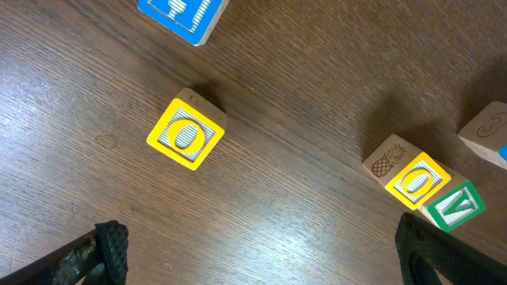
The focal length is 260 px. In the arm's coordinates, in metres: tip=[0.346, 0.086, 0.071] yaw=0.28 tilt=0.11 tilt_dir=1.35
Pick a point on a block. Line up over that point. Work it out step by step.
Block: at (187, 133)
Going straight down, the gripper lands at: (245, 151)
Offset right in the image ≈ -0.031 m
Offset up in the image ≈ 0.022 m
Image right, in the arm's axes = (cos(yaw), sin(yaw)) = (cos(0.28), sin(0.28)) = (0.961, 0.276)
Image up, in the arm's axes = (-sin(yaw), cos(yaw)) = (-0.276, 0.961)
Move = offset right * image right + offset up * image up = -0.031 * (0.961, 0.276) + 0.022 * (-0.276, 0.961) = (-0.036, 0.013) m
Target = tip + move = (0.346, 0.086) + (-0.036, 0.013) = (0.310, 0.099) m
Length of the move = sqrt((-0.036)^2 + 0.013^2) = 0.038 m
Lined up to begin with (within 0.02 m)? 0.038 >= 0.02, so no
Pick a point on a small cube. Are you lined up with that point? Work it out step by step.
Small cube: at (455, 205)
Going straight down, the gripper lands at: (245, 151)
Offset right in the image ≈ 0.131 m
Offset up in the image ≈ -0.027 m
Image right, in the arm's axes = (cos(yaw), sin(yaw)) = (cos(0.28), sin(0.28)) = (0.961, 0.276)
Image up, in the arm's axes = (-sin(yaw), cos(yaw)) = (-0.276, 0.961)
Move = offset right * image right + offset up * image up = 0.131 * (0.961, 0.276) + (-0.027) * (-0.276, 0.961) = (0.133, 0.010) m
Target = tip + move = (0.346, 0.086) + (0.133, 0.010) = (0.479, 0.096) m
Length of the move = sqrt(0.133^2 + 0.010^2) = 0.133 m
Lined up (within 0.02 m)? 0.133 >= 0.02, so no
